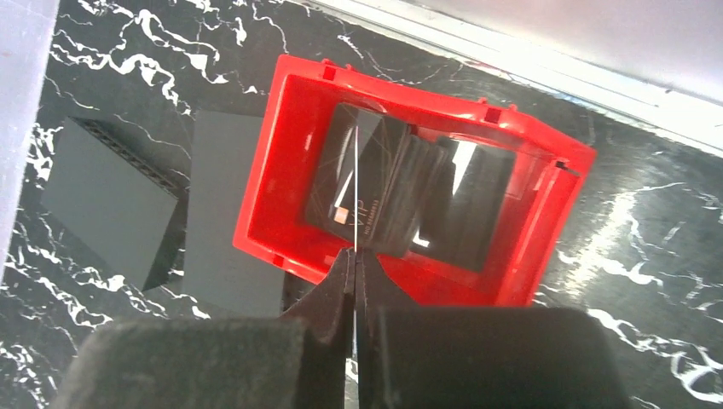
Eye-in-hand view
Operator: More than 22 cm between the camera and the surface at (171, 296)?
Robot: yes
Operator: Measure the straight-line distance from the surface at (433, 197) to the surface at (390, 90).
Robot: 9.4 cm
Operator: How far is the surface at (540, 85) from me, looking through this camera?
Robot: 23.7 cm
